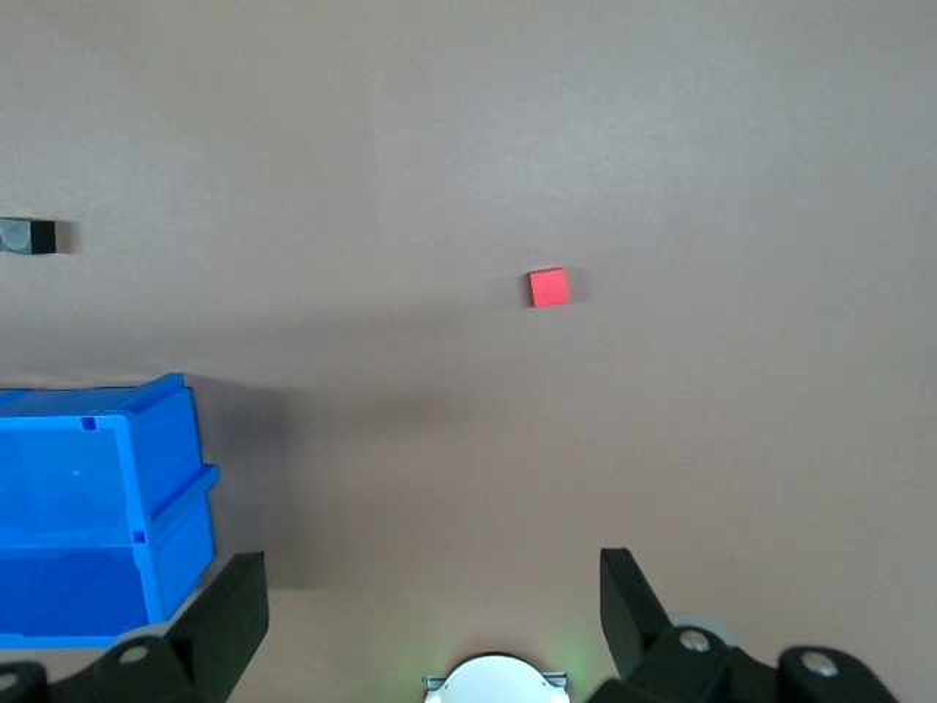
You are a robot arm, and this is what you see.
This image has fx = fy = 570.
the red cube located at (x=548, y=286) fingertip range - 45 centimeters
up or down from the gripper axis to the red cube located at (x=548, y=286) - up
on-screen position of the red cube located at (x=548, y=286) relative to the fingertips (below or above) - above
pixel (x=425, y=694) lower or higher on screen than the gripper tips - lower
